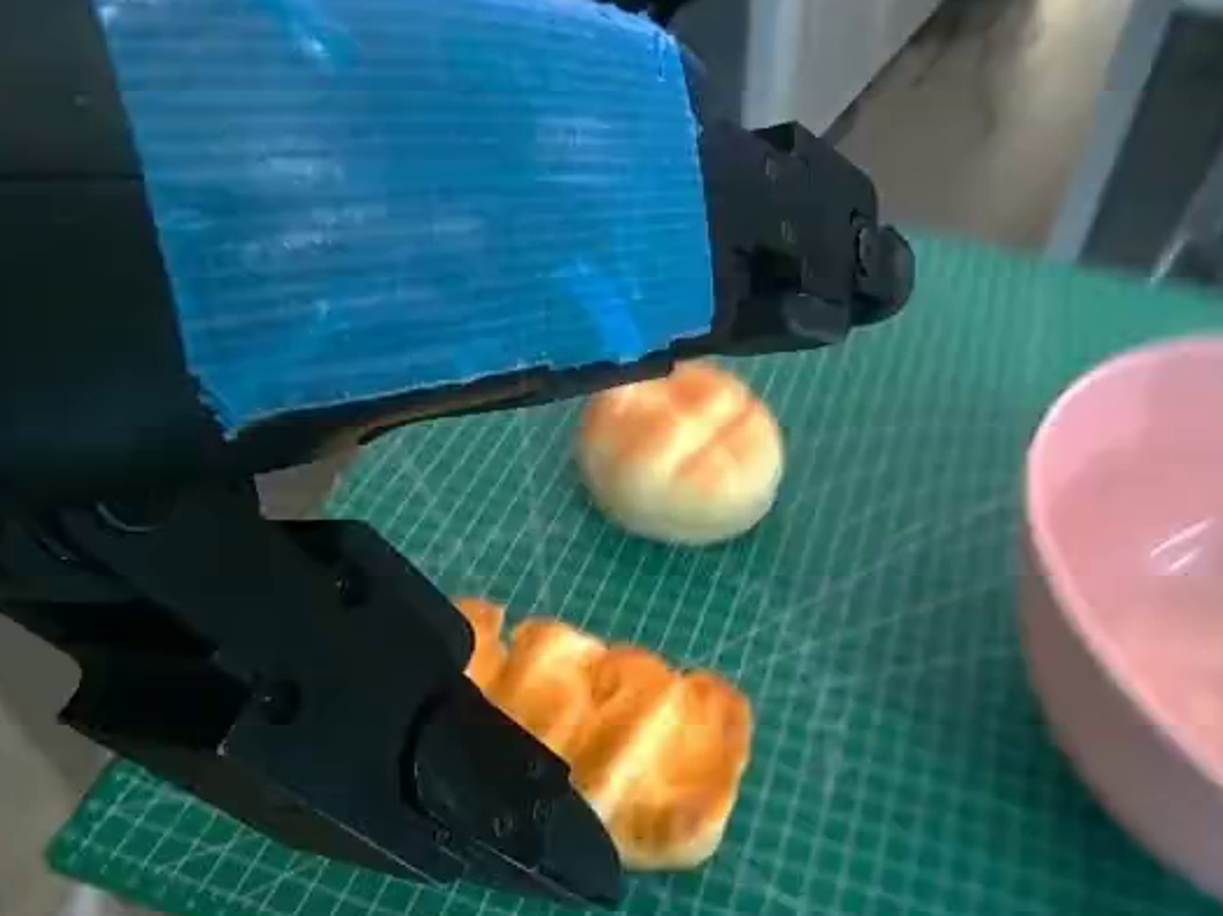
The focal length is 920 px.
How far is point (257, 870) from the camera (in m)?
0.261
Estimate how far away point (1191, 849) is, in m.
0.216
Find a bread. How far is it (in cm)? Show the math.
Location: (683, 448)
Edges: (590, 491), (777, 426)
Span in the image = √((777 - 590)² + (491 - 426)²) = 198 px
True span ≈ 7.4 cm
Distance = focal length × true span / span in the image = 920 × 7.4 / 198 = 34.4 cm
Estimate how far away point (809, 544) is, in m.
0.354
